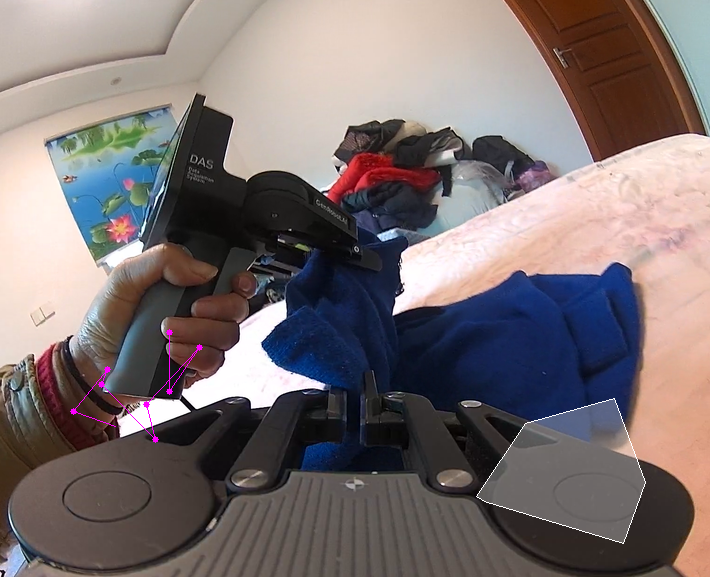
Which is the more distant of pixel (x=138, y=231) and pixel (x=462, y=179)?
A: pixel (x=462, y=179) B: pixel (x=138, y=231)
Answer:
B: pixel (x=138, y=231)
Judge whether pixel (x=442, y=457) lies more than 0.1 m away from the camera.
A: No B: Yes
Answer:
A: No
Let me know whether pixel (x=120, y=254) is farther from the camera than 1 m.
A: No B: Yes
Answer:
B: Yes
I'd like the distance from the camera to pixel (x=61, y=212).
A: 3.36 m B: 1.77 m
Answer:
B: 1.77 m
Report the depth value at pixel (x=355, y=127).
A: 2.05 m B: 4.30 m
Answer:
A: 2.05 m
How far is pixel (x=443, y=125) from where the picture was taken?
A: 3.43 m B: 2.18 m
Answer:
B: 2.18 m
